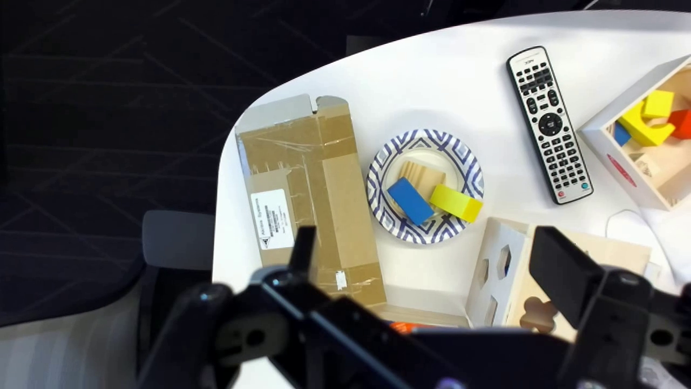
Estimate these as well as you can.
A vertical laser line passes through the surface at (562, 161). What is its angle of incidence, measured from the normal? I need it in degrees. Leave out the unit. 0
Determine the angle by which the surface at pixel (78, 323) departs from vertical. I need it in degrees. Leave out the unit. 11
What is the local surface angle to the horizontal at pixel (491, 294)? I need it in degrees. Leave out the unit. 90
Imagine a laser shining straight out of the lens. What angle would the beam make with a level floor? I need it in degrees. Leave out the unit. 82
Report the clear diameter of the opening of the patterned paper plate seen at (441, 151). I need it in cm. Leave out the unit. 14
